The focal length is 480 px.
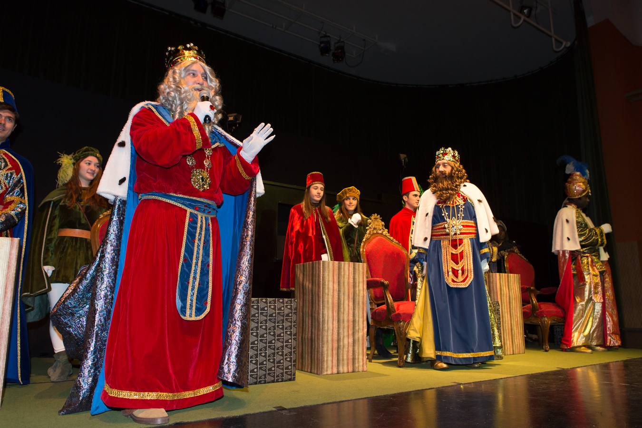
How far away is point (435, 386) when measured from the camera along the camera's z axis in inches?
118

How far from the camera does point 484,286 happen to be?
4.14 metres

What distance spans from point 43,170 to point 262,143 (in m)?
3.48

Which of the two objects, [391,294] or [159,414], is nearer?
[159,414]

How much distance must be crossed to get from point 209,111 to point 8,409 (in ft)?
5.91

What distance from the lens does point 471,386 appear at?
2.95 meters

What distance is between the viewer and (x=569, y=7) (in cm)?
755

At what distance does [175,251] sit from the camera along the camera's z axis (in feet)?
7.39

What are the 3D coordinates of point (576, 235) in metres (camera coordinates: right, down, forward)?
(3.06, 0.25, 5.68)

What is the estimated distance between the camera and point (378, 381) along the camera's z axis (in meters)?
3.25

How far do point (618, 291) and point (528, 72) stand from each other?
16.9ft

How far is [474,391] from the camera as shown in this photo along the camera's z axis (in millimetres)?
2793

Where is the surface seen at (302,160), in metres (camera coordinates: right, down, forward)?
(-0.28, -0.81, 7.21)

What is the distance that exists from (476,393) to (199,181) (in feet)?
6.33

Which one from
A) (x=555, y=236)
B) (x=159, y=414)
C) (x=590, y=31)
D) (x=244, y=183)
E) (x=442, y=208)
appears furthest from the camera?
(x=590, y=31)

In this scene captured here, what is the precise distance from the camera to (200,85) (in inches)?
97.3

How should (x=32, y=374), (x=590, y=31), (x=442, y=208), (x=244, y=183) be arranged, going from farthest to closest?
(x=590, y=31) → (x=442, y=208) → (x=32, y=374) → (x=244, y=183)

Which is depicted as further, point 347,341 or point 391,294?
point 391,294

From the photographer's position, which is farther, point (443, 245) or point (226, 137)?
point (443, 245)

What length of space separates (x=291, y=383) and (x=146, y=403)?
4.32 feet

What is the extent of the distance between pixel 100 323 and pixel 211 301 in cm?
52

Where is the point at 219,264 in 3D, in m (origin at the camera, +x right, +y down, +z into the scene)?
(-0.52, 0.26, 2.43)

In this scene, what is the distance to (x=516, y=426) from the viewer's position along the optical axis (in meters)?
1.95
